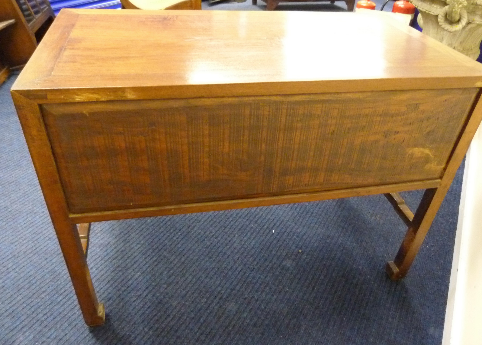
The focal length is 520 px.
**Camera-to-point x=428, y=100 range? In feet, please. Reply in plain English.**
The camera depth at point x=428, y=100 is 4.6 feet.

**Range to the back panel of desk @ x=250, y=146? In feet, please. Reply in plain English.**
The back panel of desk @ x=250, y=146 is at a depth of 4.5 feet.

**Estimate how far the wooden table leg @ x=58, y=208 lies from the wooden frame edge @ x=249, y=202 in the physical scene. In feet, please. Reply in plain English.**
distance from the wooden frame edge @ x=249, y=202 to the wooden table leg @ x=58, y=208 is roughly 1.7 feet

**So how far away from us is the wooden table leg @ x=58, y=208 in this picture? In feet, please. Reply in plain English.**
The camera sees the wooden table leg @ x=58, y=208 at a depth of 4.4 feet.

**The wooden frame edge @ x=249, y=202 — depth? In feet, please. Reply in plain English.**
In this image, the depth of the wooden frame edge @ x=249, y=202 is roughly 4.8 feet.

**Along the viewing direction, how far away is point x=332, y=83? In feet, please. Reply in plain English.**
From the lens, point x=332, y=83 is about 4.3 feet away.

**How far back from the lens is point x=184, y=156? In feet, please. Reply in plain English.**
In camera coordinates, point x=184, y=156 has a depth of 4.4 feet.

